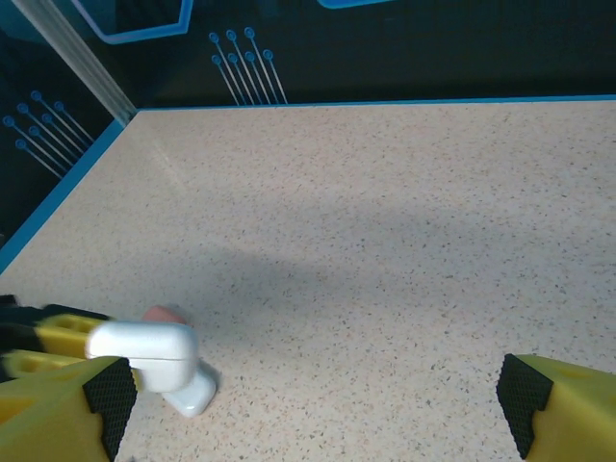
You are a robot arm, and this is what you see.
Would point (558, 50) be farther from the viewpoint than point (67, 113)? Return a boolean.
false
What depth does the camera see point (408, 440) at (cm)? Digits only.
32.0
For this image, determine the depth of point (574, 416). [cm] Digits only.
6.8
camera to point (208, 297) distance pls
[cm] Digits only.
47.5
